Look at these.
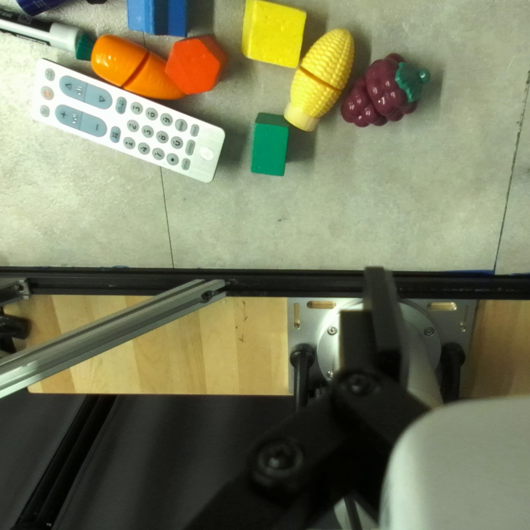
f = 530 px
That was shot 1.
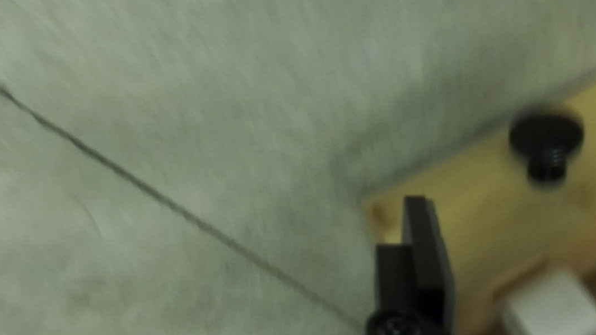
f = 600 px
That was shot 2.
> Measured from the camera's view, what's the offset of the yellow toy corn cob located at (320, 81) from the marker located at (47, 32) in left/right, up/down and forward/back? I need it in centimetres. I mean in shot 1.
20.3 cm right, then 3.8 cm down, then 0.3 cm back
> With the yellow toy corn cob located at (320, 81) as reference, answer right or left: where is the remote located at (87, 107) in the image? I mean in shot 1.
Left
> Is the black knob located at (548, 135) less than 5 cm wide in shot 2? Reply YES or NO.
YES
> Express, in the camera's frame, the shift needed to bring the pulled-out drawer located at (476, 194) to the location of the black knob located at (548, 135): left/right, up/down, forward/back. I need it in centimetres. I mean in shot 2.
2.6 cm right, then 2.4 cm up, then 2.0 cm back
